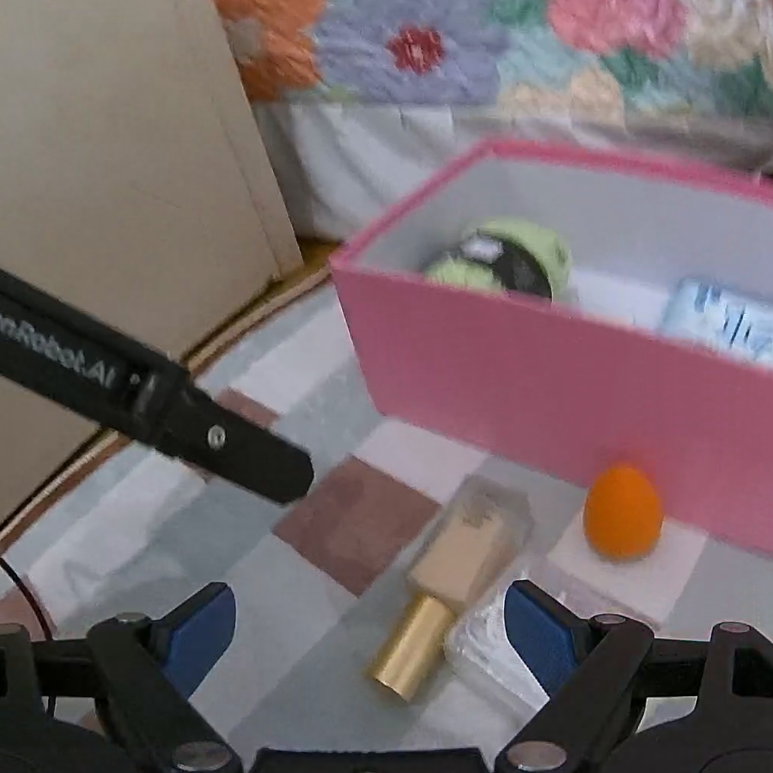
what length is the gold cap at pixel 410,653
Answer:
Approx. 43 mm.
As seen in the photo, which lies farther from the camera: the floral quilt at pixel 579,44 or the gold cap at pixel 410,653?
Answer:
The floral quilt.
